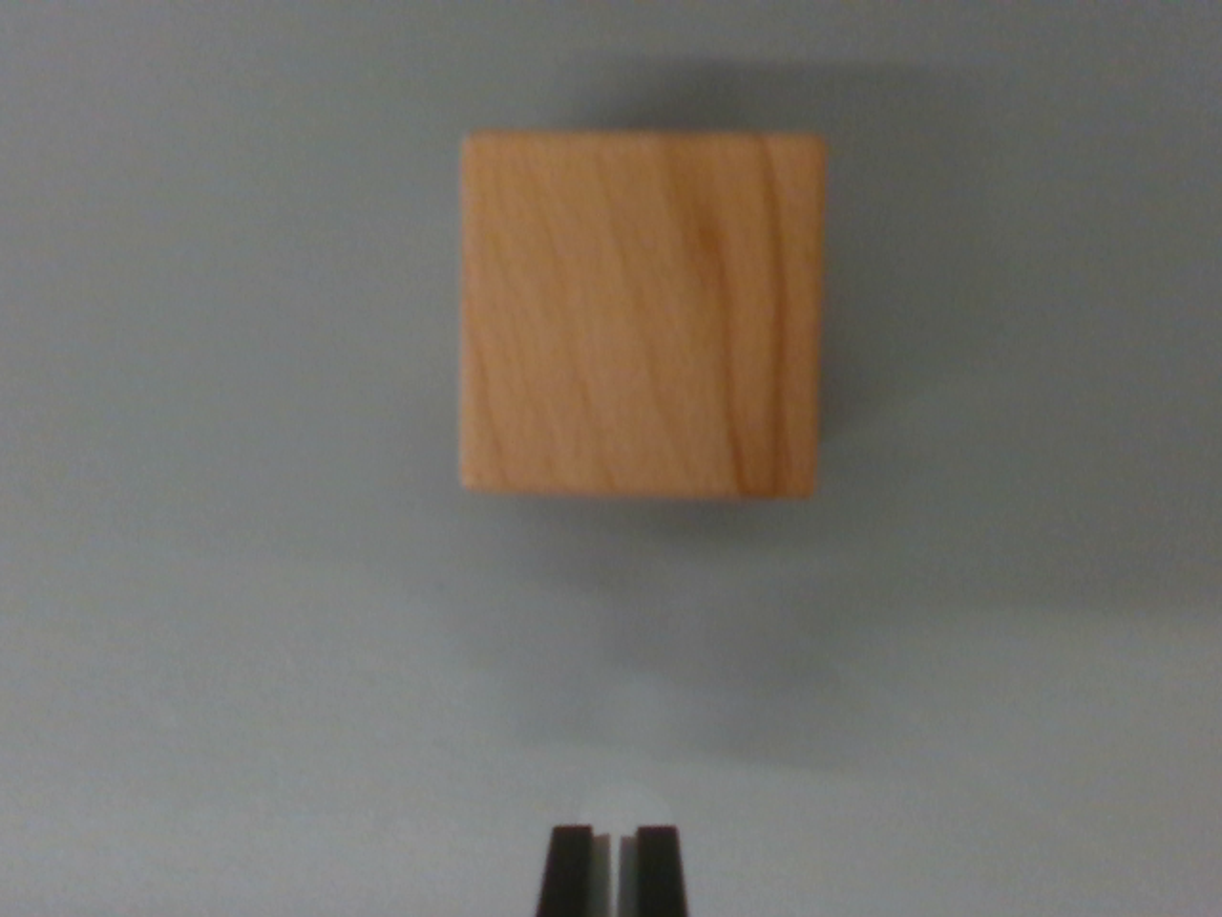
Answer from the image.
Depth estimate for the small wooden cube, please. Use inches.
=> 5.5in
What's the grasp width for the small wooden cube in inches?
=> 1.7in
